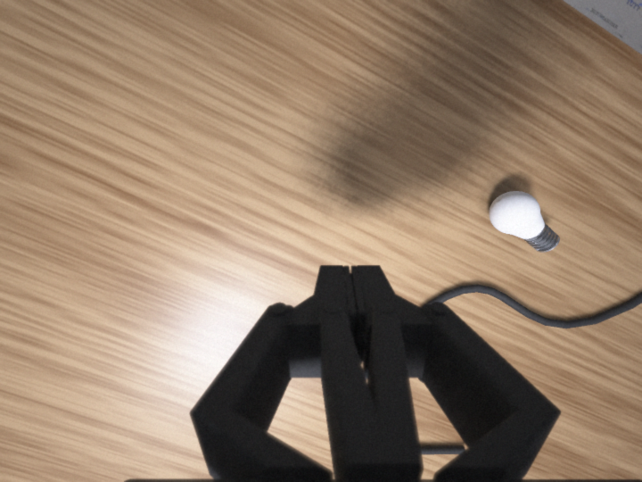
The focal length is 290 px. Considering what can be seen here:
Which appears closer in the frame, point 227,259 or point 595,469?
point 227,259

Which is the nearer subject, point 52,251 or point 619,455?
point 52,251

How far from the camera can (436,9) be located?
15.8 cm

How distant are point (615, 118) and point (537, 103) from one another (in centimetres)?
5.2

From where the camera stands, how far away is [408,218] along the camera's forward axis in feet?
0.57

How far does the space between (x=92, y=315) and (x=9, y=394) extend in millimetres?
69

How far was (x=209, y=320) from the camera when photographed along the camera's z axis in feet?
0.57

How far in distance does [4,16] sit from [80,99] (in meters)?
0.05

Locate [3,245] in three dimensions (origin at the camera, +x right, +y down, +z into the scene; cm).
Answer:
(-17.0, 0.2, 15.7)

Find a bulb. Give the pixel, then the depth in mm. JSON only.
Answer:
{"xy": [522, 220], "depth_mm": 156}

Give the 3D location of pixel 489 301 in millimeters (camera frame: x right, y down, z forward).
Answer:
(107, 38, 188)

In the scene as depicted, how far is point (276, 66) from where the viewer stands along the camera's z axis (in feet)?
0.51

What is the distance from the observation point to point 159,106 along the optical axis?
153 millimetres

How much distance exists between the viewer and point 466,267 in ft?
0.60

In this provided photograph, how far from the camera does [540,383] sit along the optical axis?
20.2cm

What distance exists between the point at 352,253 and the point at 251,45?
0.408ft

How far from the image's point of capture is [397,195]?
172 mm
